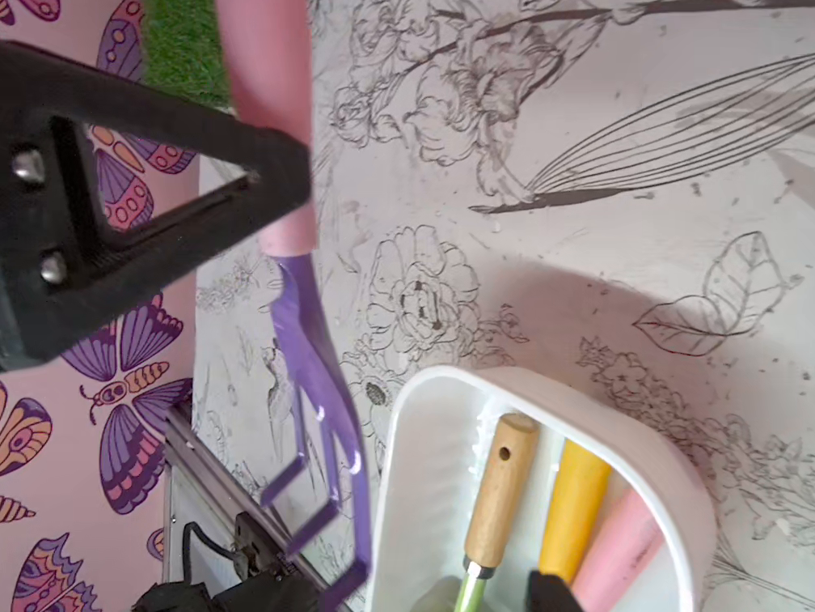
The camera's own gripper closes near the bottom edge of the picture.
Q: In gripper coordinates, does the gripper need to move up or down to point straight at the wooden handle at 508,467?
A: down
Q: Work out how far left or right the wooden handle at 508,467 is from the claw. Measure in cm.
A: right: 4.6 cm
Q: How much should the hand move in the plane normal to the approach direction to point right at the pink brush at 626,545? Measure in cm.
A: right: 9.1 cm, then down: 11.5 cm
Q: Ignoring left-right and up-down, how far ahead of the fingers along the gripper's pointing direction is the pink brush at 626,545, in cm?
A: about 11.2 cm
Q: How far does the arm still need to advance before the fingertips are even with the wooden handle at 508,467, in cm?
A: about 16.6 cm
